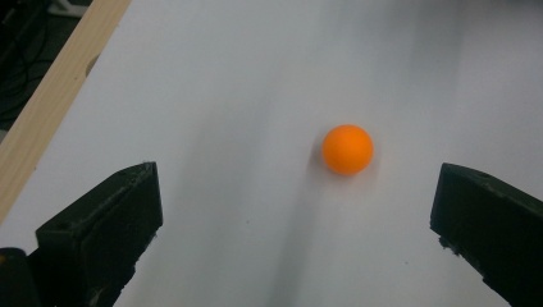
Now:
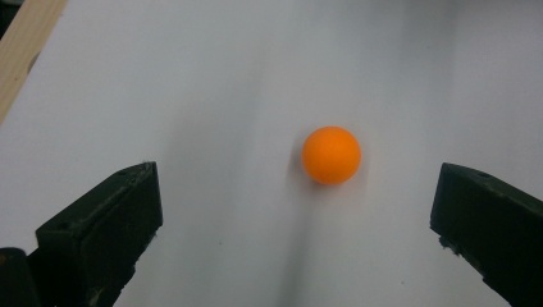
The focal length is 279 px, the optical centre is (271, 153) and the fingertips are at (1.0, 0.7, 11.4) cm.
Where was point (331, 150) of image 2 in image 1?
[346, 147]
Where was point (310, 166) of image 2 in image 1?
[327, 162]
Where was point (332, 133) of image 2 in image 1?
[348, 131]
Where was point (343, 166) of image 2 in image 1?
[356, 162]
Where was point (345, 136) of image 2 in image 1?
[359, 134]
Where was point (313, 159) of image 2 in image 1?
[329, 155]
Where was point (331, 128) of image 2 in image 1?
[347, 127]
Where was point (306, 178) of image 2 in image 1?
[323, 172]
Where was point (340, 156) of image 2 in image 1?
[353, 152]
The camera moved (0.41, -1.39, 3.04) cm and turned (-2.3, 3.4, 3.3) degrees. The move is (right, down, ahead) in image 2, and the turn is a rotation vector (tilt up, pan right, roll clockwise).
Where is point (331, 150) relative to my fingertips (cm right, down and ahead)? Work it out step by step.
Same point in image 1: (346, 147)
Lens distortion: small
Corrected for the turn = (346, 147) rotated by (2.3, -3.4, -3.3) degrees = (328, 132)
Shift in y = 132 − 150 = -18 px
Pixels from centre = 132 − 153 = -21 px
Depth = (focal length × move down − pixels from centre × move ahead) / shift = (279 × (-1.39) − (-21) × 3.04) / (-18) = (-387.81 − (-63.84)) / (-18) = -323.97 / (-18) = 18.0 cm
Right of the camera = (x − centre x) × depth / focal length = (331 − 271) × 18.0 / 279 = 3.9 cm
Down from the camera = (y − centre y) × depth / focal length = (150 − 153) × 18.0 / 279 = -0.2 cm
Offset = (right, down, depth) − fingertips = (3.9, -0.2, 18.0) − (1.0, 0.7, 11.4) = (2.9, -0.9, 6.6) cm
Would closing now pinch that exact spot? no
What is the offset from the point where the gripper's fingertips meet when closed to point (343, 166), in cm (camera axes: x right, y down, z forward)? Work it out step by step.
Same point in image 1: (356, 162)
Lens distortion: small
Corrected for the turn = (356, 162) rotated by (2.3, -3.4, -3.3) degrees = (338, 146)
Shift in y = 146 − 166 = -20 px
Pixels from centre = 146 − 153 = -7 px
Depth = (focal length × move down − pixels from centre × move ahead) / shift = (279 × (-1.39) − (-7) × 3.04) / (-20) = (-387.81 − (-21.28)) / (-20) = -366.53 / (-20) = 18.3 cm
Right of the camera = (x − centre x) × depth / focal length = (343 − 271) × 18.3 / 279 = 4.7 cm
Down from the camera = (y − centre y) × depth / focal length = (166 − 153) × 18.3 / 279 = 0.9 cm
Offset = (right, down, depth) − fingertips = (4.7, 0.9, 18.3) − (1.0, 0.7, 11.4) = (3.7, 0.2, 6.9) cm
Would closing now pinch that exact spot? no
